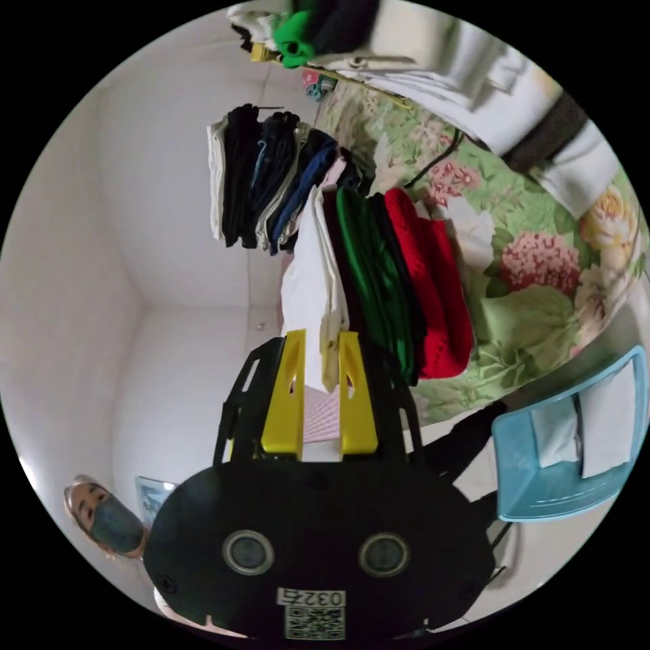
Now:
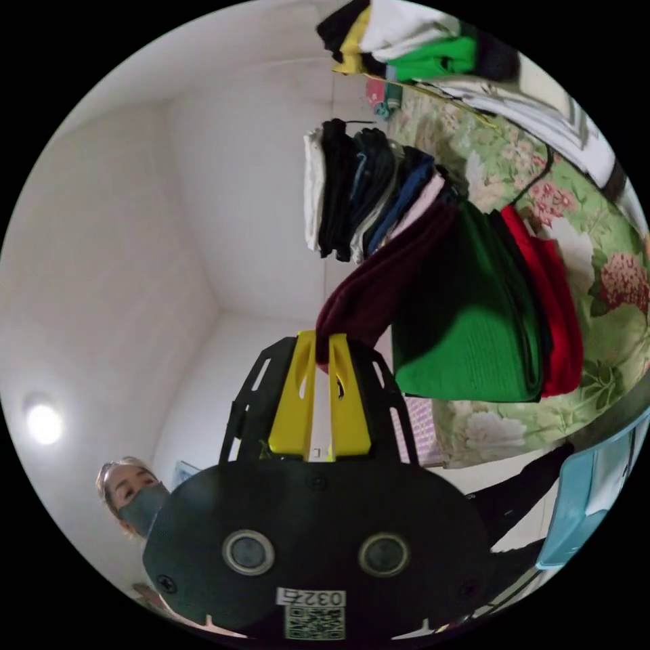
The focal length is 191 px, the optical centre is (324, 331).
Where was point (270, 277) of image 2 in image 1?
[191, 265]
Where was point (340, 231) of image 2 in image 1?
[242, 219]
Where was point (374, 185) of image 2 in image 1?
[274, 172]
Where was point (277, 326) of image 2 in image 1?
[205, 317]
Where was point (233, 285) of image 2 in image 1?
[155, 278]
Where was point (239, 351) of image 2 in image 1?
[168, 348]
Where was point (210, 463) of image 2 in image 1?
[165, 472]
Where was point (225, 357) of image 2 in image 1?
[155, 357]
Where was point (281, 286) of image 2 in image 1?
[203, 274]
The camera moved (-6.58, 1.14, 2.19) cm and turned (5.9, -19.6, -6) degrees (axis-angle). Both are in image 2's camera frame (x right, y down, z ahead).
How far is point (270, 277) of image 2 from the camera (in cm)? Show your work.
Match in image 1: (191, 265)
Lens distortion: too large to triangulate
Depth by eye ≈ 217.3 cm
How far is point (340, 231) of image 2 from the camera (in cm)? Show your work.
Match in image 1: (242, 219)
Lens distortion: too large to triangulate
Depth by eye ≈ 46.7 cm
